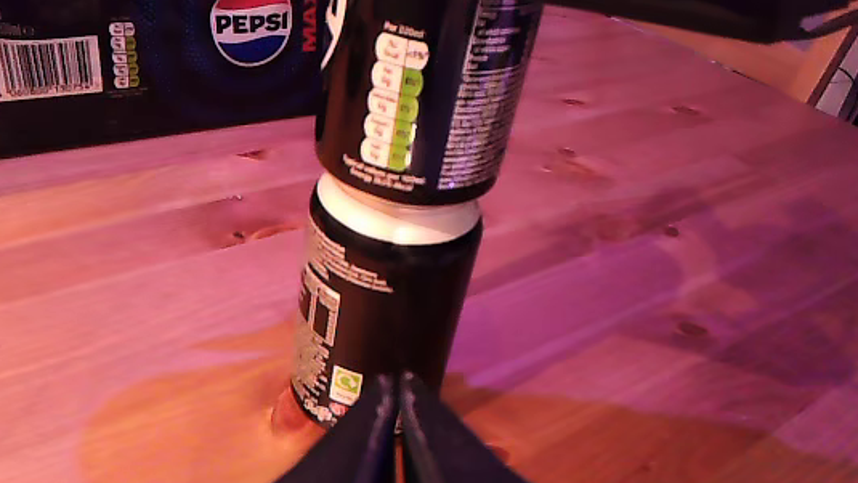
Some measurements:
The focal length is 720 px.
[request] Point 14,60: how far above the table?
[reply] 6.0 centimeters.
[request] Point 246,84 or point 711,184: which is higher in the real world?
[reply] Point 246,84.
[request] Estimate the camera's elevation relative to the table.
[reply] 23.4 centimeters.
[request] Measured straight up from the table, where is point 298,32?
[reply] 6.4 centimeters.
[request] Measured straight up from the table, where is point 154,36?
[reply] 6.8 centimeters.
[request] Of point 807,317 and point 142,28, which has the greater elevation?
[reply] Point 142,28.
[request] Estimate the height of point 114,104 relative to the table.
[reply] 2.7 centimeters.
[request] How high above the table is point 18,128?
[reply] 1.9 centimeters.
